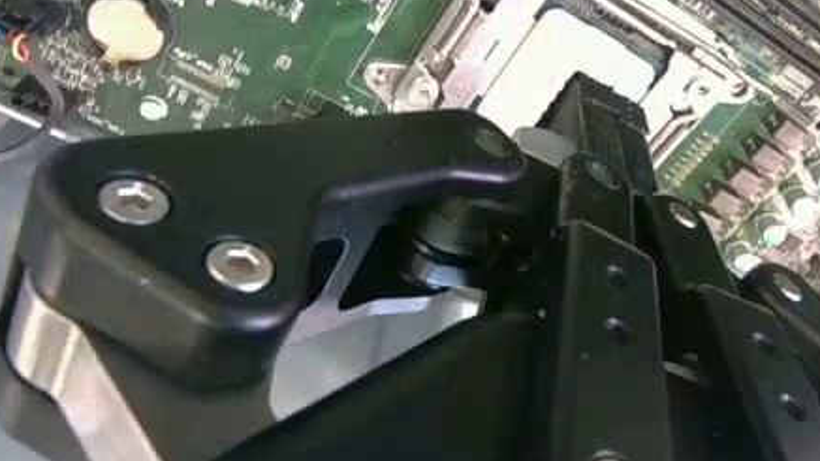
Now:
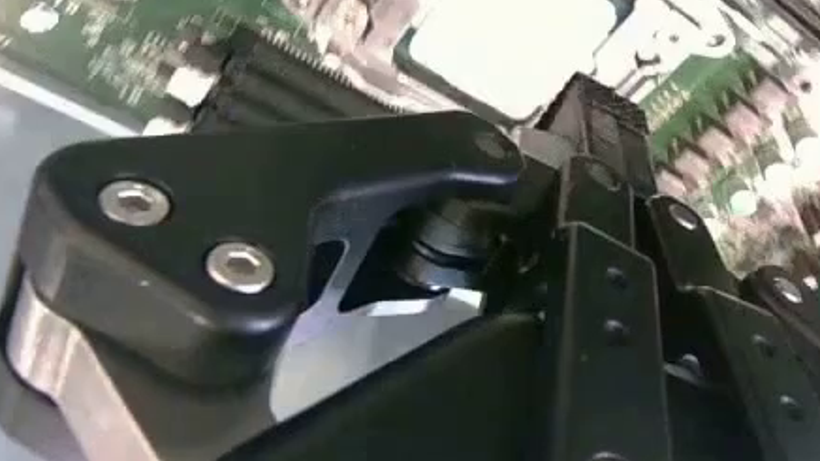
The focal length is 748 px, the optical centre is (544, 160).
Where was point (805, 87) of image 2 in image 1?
out of view
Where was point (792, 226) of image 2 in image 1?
[819, 255]
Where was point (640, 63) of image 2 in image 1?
[675, 113]
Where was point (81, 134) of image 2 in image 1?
hidden
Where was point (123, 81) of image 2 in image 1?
hidden
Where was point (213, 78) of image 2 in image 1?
hidden
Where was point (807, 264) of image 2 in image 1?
out of view
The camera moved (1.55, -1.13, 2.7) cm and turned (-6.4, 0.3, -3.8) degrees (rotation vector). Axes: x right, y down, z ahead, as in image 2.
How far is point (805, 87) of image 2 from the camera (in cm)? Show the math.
Same point in image 1: out of view, so can't triangulate
Depth by eye ~ 21.4 cm
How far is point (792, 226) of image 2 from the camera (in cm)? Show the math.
Same point in image 1: (819, 255)
Lens distortion: small
Without the rotation = (819, 255) rotated by (6.4, -0.3, 3.8) degrees = (808, 189)
Shift in y = 189 - 226 = -37 px
Pixels from centre = 189 - 160 = 29 px
Depth = (focal length * move down - pixels from centre * move ahead) / shift = (748 * (-1.13) - 29 * 2.7) / (-37) = (-845.24 - 78.3) / (-37) = -923.54 / (-37) = 25.0 cm
